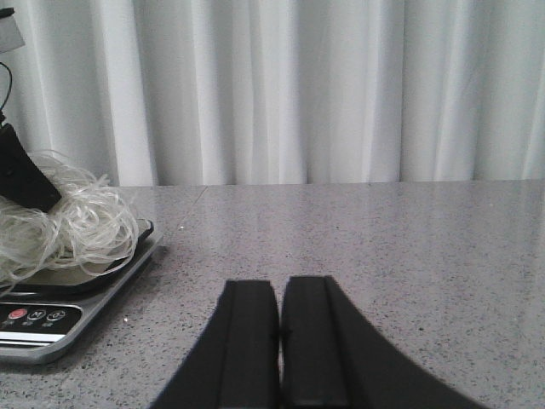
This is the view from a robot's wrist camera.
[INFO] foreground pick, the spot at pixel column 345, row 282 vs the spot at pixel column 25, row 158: the spot at pixel column 25, row 158
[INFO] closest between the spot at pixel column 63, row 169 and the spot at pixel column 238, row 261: the spot at pixel column 63, row 169
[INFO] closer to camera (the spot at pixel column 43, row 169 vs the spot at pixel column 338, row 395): the spot at pixel column 338, row 395
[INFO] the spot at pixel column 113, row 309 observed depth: 35.2 cm
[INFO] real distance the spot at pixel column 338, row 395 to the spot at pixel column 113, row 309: 32.3 cm
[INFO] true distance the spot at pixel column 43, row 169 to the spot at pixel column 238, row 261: 20.0 cm
